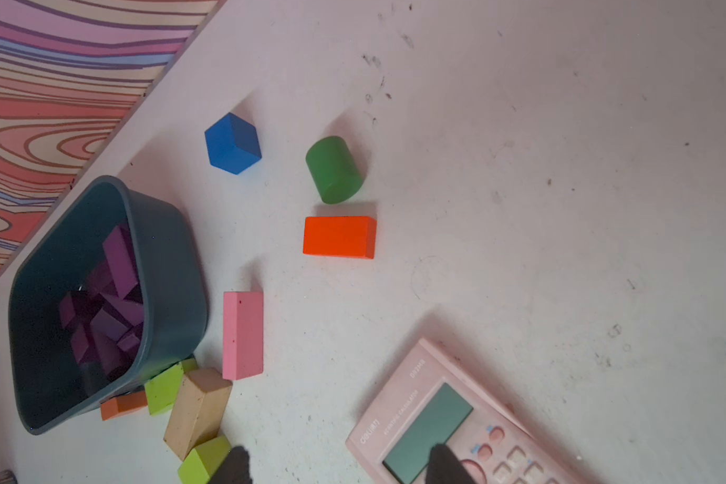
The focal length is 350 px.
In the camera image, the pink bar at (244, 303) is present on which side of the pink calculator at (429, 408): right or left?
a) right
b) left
b
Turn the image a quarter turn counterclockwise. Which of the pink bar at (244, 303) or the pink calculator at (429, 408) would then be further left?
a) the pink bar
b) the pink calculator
a
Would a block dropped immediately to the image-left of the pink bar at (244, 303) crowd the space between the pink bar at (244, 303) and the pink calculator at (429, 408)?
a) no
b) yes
a
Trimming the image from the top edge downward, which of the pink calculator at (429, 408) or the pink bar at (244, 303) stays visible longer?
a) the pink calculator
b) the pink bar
a
